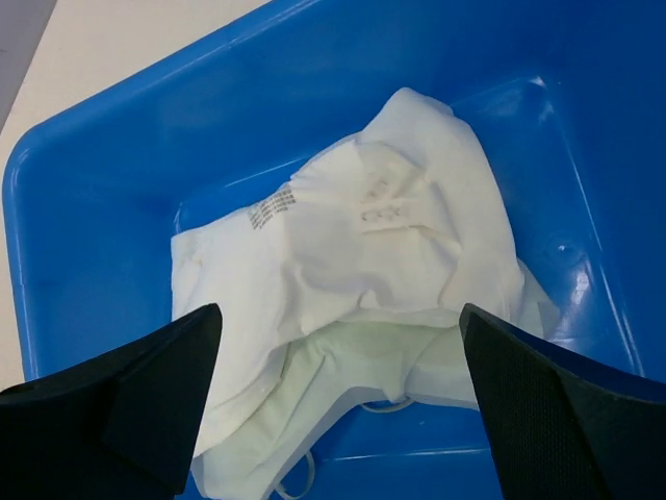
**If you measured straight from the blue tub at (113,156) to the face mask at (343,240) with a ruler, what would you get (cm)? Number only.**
17

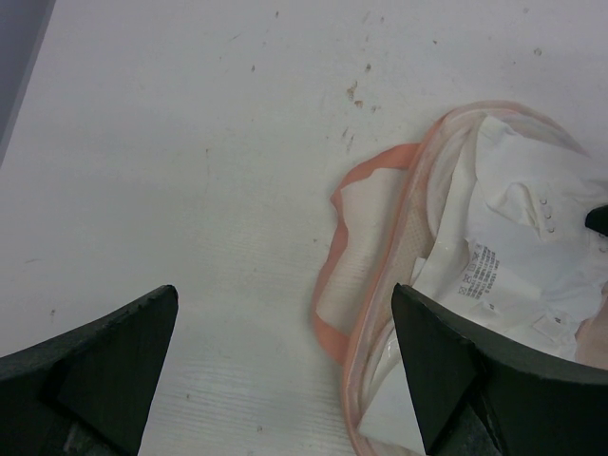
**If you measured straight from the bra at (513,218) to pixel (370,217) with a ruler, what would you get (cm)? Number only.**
11

